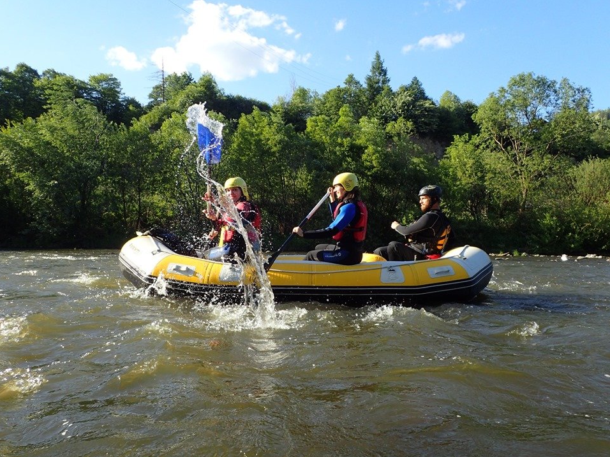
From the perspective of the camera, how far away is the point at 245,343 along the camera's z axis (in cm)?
443

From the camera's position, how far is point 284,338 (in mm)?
4581

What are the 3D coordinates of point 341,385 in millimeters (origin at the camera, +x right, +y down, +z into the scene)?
(272, 1164, 3435)

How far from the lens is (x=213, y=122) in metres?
11.0

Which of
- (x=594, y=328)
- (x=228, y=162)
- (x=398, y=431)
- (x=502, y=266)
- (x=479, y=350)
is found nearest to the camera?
(x=398, y=431)

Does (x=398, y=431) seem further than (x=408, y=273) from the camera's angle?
No

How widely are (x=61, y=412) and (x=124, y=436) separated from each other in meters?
0.59

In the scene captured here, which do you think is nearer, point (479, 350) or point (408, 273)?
point (479, 350)

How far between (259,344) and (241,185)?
266 cm

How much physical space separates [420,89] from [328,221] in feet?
83.5

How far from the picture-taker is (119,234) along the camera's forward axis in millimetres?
17672

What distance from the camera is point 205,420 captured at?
285 cm

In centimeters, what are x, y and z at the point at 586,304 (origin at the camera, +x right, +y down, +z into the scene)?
(392, 107, 646)

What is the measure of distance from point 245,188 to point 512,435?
183 inches

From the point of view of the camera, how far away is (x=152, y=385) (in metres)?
3.39

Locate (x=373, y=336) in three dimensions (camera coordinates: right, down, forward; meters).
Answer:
(0.69, 1.09, 4.69)

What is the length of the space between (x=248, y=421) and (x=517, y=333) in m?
3.27

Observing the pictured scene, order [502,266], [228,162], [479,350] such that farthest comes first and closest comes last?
[228,162] → [502,266] → [479,350]

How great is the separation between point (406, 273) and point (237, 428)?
3685 mm

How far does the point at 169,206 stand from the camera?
1838cm

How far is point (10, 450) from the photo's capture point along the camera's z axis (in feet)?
8.18

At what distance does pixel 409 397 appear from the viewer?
3.21 meters
